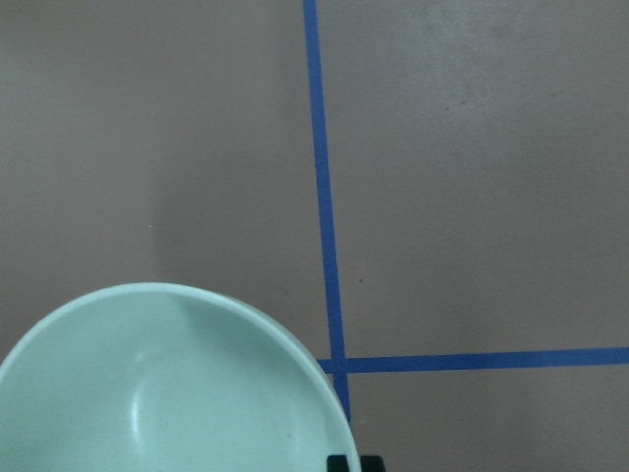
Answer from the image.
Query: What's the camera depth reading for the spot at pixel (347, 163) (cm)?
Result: 32.3 cm
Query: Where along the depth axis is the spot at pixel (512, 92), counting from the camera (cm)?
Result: 29.9 cm
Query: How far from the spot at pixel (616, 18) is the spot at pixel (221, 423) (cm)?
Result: 33.2 cm
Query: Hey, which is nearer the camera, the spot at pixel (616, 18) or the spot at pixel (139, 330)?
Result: the spot at pixel (139, 330)
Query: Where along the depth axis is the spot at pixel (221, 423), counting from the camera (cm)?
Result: 19.0 cm
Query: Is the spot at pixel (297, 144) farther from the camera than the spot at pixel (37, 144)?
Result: no
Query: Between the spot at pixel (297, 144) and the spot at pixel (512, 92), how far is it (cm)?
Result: 15.0 cm
